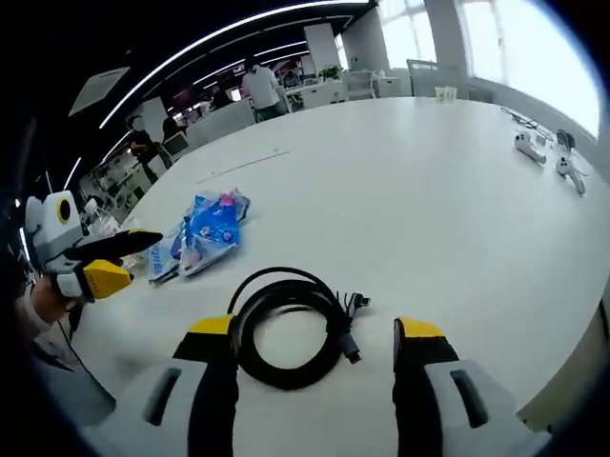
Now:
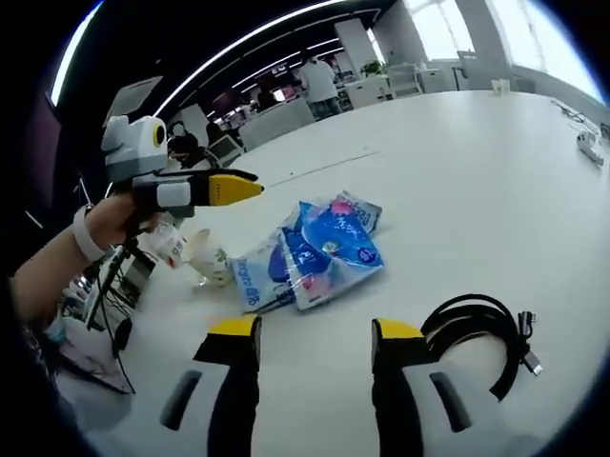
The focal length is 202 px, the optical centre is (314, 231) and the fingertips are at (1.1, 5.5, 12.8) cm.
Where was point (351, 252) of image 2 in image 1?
[217, 234]
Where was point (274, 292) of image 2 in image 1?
[170, 266]
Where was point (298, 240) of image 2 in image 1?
[189, 226]
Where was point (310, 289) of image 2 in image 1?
[184, 262]
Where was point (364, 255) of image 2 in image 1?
[226, 236]
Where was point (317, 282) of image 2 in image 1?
[191, 255]
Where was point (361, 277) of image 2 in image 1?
[221, 252]
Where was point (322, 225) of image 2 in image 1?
[209, 214]
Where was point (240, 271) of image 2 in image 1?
[153, 251]
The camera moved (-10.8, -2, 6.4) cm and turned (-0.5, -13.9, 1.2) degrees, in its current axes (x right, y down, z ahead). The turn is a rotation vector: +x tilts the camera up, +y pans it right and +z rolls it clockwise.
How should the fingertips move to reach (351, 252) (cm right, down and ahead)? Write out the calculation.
Same point in image 1: (217, 234)
Lens distortion: too large to triangulate
Estimated depth: about 21.5 cm
Right of the camera = (x - centre x) * depth / focal length = (351 - 314) * 21.5 / 202 = 3.9 cm
Down from the camera = (y - centre y) * depth / focal length = (252 - 231) * 21.5 / 202 = 2.2 cm
Offset = (right, down, depth) - fingertips = (3.9, 2.2, 21.5) - (1.1, 5.5, 12.8) = (2.8, -3.3, 8.7) cm
If I closed now, would that point be between the fingertips? no
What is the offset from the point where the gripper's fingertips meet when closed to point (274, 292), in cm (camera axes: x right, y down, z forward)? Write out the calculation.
Same point in image 1: (170, 266)
Lens distortion: too large to triangulate
Estimated depth: about 23.5 cm
Right of the camera: about -5.0 cm
Down from the camera: about 7.5 cm
Offset = (right, down, depth) - fingertips = (-5.0, 7.5, 23.5) - (1.1, 5.5, 12.8) = (-6.1, 2.0, 10.7) cm
If I closed now, would that point be between the fingertips? no
